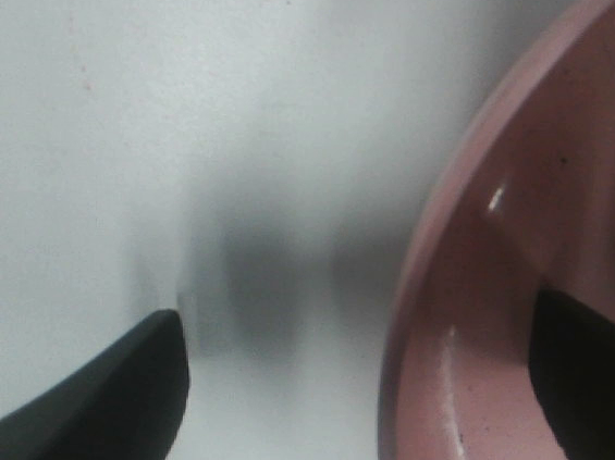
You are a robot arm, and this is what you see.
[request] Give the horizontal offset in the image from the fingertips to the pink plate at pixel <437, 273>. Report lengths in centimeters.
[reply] 1.4 centimeters right.
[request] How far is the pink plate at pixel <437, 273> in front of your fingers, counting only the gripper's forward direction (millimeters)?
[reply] 7 millimeters.
